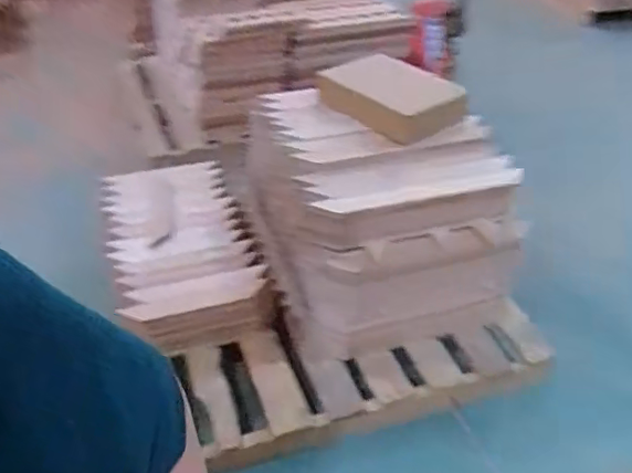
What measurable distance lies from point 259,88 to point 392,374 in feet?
4.231

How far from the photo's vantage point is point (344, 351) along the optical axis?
176.9 cm

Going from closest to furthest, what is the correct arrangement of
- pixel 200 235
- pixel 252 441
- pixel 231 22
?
1. pixel 252 441
2. pixel 200 235
3. pixel 231 22

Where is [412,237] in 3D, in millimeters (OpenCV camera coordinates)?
(252, 1, 1655)

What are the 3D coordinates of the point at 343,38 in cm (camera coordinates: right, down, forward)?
(11.5, -84.6, 271.1)

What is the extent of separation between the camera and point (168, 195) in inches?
81.68

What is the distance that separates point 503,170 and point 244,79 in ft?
3.965

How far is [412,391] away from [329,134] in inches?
29.48

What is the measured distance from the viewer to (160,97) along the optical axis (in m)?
2.849

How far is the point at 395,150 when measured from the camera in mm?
1689

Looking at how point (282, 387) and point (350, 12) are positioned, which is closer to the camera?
point (282, 387)

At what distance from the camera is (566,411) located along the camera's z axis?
5.491ft

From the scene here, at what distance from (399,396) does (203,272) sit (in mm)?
661

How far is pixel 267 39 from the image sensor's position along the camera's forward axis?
2.500 m

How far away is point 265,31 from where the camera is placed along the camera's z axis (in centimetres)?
249.2

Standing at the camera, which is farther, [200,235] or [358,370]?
[200,235]

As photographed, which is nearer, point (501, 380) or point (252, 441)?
point (252, 441)

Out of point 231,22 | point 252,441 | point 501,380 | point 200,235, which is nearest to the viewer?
point 252,441

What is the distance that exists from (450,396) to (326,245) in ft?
1.765

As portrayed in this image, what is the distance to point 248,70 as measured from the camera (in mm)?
2508

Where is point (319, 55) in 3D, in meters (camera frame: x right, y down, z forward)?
(0.016, -0.765, 2.692)

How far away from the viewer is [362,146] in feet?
5.543

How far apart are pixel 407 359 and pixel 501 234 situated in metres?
0.428
